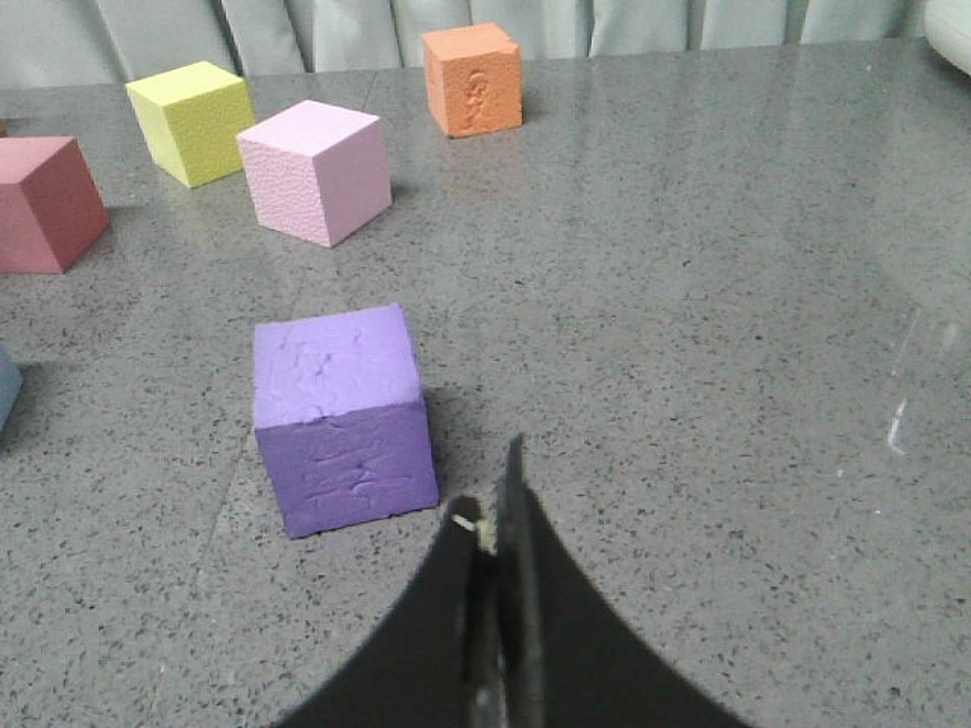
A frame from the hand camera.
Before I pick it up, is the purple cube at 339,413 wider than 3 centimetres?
yes
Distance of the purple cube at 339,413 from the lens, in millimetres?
approximately 256 millimetres
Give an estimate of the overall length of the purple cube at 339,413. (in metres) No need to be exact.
approximately 0.08 metres
